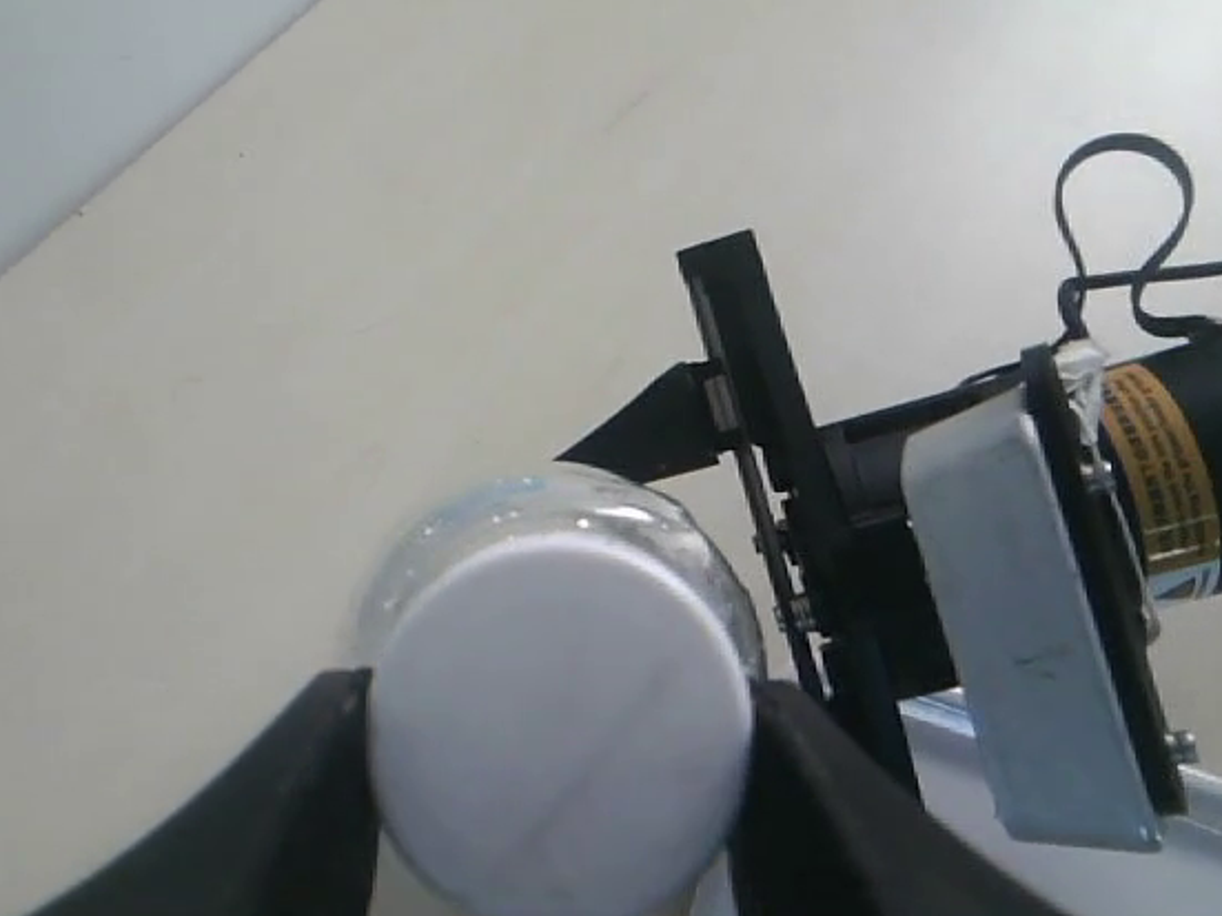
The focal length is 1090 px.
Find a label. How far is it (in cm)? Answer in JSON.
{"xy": [1163, 460], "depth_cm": 22.6}
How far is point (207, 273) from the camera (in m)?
0.406
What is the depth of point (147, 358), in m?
0.388
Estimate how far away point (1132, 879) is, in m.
0.315
